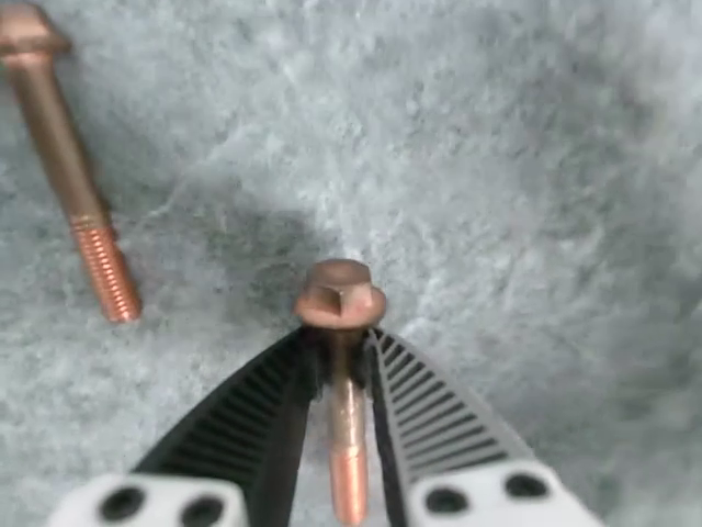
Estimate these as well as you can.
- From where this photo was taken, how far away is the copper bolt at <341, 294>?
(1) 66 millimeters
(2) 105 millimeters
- (2)
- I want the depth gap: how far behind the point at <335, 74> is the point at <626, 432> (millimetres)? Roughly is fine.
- 27 millimeters
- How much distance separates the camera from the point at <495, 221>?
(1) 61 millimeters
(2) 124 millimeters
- (2)
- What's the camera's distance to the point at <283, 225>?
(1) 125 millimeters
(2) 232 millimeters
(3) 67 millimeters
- (1)
